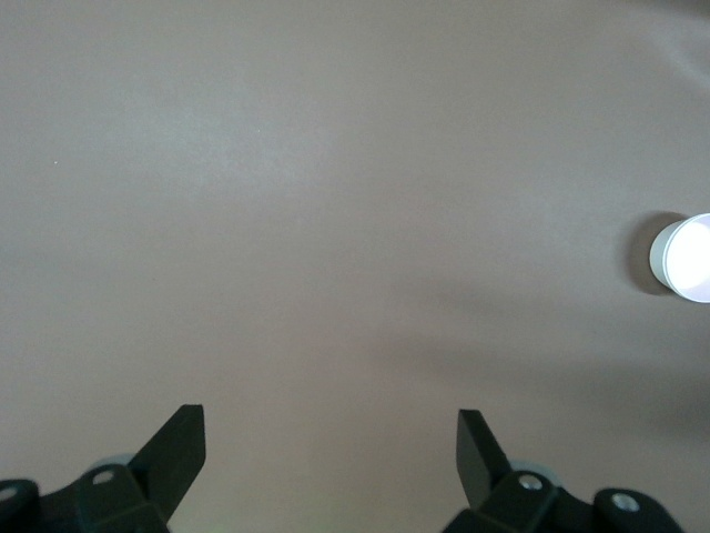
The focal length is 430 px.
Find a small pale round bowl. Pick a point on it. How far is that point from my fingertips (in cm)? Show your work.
Where the fingertips would meet: at (331, 434), depth ≈ 16.4 cm
Small pale round bowl: at (687, 259), depth ≈ 59.7 cm
Forward = object depth - fingertip depth = 59.7 - 16.4 = 43.3 cm
Right of the fingertips ≈ 47.1 cm
Down from the fingertips ≈ -7.9 cm
Straight-line distance = sqrt(forward^2 + right^2 + down^2) = sqrt(43.3^2 + 47.1^2 + (-7.9)^2) = 64.5 cm
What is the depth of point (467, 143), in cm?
59.7
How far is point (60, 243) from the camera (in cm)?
61.2
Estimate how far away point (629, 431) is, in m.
0.648
